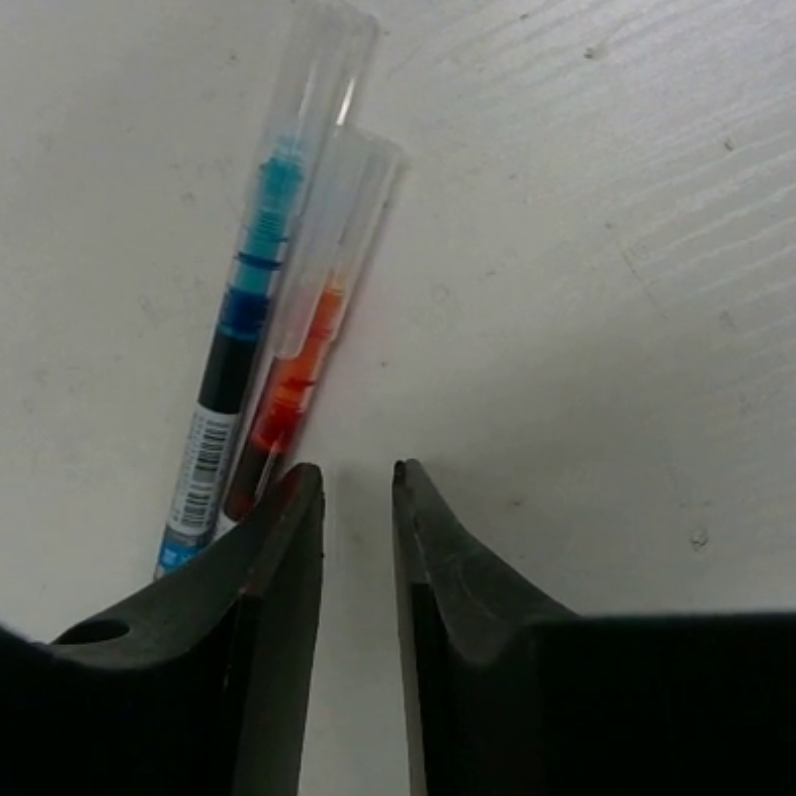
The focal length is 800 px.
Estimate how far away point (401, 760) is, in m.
0.18
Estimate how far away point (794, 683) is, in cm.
3.2
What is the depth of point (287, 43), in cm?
15.2
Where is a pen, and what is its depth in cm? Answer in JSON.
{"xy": [330, 45], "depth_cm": 15.0}
